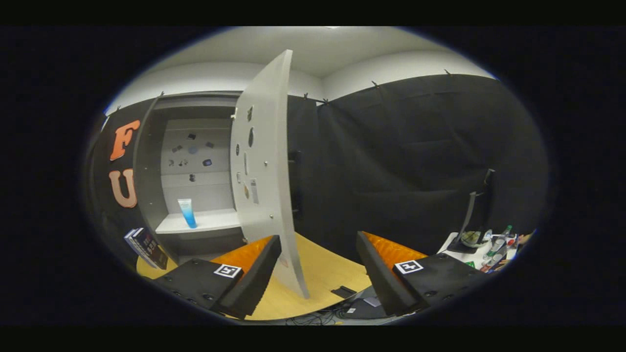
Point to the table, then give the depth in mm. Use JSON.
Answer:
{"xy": [323, 274], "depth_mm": 596}

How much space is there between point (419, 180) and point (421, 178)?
0.80 inches

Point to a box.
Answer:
[146, 247]

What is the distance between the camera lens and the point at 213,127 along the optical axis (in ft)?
2.29

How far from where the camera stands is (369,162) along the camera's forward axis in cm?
114.6

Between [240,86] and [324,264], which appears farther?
[240,86]

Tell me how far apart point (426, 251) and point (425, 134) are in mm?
905

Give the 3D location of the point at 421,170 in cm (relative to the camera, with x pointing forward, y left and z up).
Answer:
(87.8, -68.1, 8.5)

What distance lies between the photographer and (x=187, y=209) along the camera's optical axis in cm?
40.8

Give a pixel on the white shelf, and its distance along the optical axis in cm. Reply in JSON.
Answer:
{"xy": [215, 222], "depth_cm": 54.5}

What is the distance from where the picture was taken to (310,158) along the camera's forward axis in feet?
4.57

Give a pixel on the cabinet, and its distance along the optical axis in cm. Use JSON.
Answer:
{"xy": [195, 146], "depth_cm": 64.1}

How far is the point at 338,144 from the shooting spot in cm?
132.0

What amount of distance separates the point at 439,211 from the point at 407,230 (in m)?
0.27

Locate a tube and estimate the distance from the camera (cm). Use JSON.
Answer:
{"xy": [187, 212], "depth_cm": 40.9}

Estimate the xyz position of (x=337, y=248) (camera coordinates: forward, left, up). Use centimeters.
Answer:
(132.6, -19.0, -68.6)

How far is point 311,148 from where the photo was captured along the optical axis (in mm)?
1403

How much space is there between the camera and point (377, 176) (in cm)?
109.4

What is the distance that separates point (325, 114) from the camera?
141.1cm

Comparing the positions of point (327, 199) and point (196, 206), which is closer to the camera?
point (196, 206)

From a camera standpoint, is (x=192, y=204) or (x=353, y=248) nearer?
(x=192, y=204)

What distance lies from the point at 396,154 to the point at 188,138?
4.220 feet
